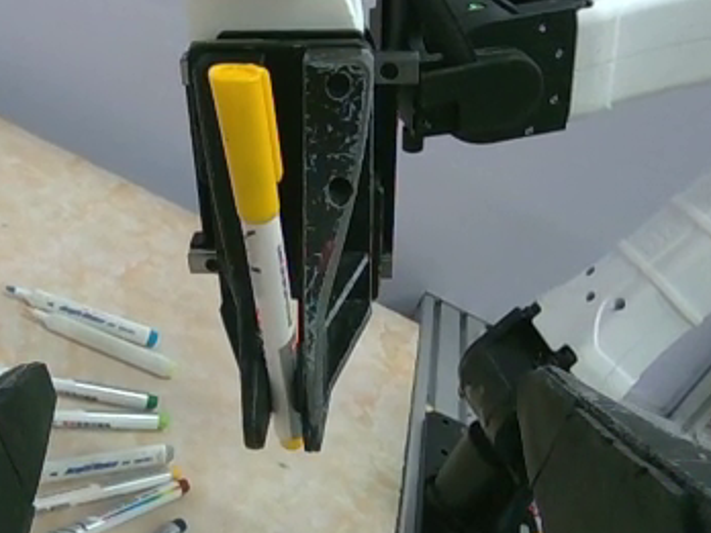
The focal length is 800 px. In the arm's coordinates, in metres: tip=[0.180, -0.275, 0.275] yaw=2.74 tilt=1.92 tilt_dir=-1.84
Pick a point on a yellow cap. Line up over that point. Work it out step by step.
Yellow cap: pixel (242, 86)
Going straight down, the gripper lands: below the image
Gap right in the image ≈ -0.025 m
Gap up in the image ≈ 0.056 m
Image right, in the arm's axes = (cos(yaw), sin(yaw)) = (cos(2.74), sin(2.74)) = (-0.920, 0.391)
Image up, in the arm's axes = (-sin(yaw), cos(yaw)) = (-0.391, -0.920)
Move = gap right × image right + gap up × image up = -0.025 × (-0.920, 0.391) + 0.056 × (-0.391, -0.920) = (0.001, -0.061) m
New position = tip + move = (0.180, -0.275) + (0.001, -0.061) = (0.181, -0.336) m
Distance to move = √(0.001² + (-0.061)²) = 0.061 m
Lined up to begin with (within 0.02 m)? 0.061 ≥ 0.02, so no
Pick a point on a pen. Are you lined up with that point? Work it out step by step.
Pen: pixel (170, 531)
Going straight down, the gripper lands: below the image
Gap right in the image ≈ 0.021 m
Gap up in the image ≈ 0.199 m
Image right, in the arm's axes = (cos(yaw), sin(yaw)) = (cos(2.74), sin(2.74)) = (-0.920, 0.391)
Image up, in the arm's axes = (-sin(yaw), cos(yaw)) = (-0.391, -0.920)
Move = gap right × image right + gap up × image up = 0.021 × (-0.920, 0.391) + 0.199 × (-0.391, -0.920) = (-0.097, -0.175) m
New position = tip + move = (0.180, -0.275) + (-0.097, -0.175) = (0.083, -0.450) m
Distance to move = √((-0.097)² + (-0.175)²) = 0.200 m
Lined up (within 0.02 m)? 0.200 ≥ 0.02, so no
